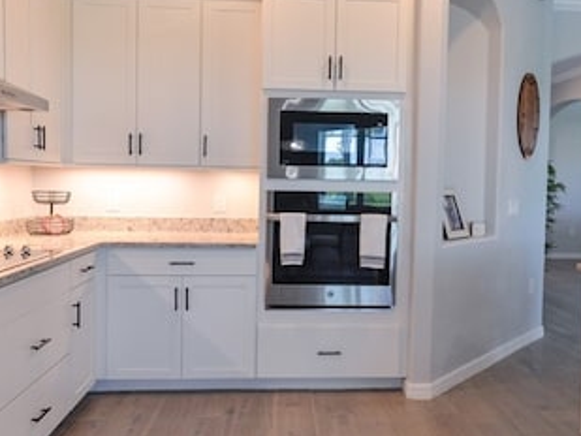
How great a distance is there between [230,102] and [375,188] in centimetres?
112

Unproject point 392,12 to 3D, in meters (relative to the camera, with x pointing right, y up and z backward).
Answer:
(0.62, 1.24, -3.19)

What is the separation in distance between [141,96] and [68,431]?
6.50 feet

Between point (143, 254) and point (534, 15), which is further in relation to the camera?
point (534, 15)

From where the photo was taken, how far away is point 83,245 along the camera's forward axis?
3158 mm

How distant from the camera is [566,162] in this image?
9117mm

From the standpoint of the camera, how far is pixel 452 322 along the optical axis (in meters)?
3.43

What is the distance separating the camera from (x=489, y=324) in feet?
12.5

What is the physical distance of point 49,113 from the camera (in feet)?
10.9

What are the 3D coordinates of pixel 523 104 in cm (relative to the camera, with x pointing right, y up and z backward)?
(176, 86, -396)

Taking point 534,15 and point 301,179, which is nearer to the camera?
point 301,179

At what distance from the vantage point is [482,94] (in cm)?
396

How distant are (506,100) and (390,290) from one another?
5.44 ft

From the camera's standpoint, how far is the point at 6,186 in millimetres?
3518

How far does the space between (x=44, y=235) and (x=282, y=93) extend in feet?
5.84

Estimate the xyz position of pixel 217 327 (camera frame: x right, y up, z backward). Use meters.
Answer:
(-0.43, -0.66, -3.35)

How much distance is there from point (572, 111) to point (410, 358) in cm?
756

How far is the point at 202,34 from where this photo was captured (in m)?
3.52

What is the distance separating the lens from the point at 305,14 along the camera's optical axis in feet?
10.5

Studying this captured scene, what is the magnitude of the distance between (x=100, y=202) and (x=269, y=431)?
1.98m

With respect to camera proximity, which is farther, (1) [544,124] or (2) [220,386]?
(1) [544,124]
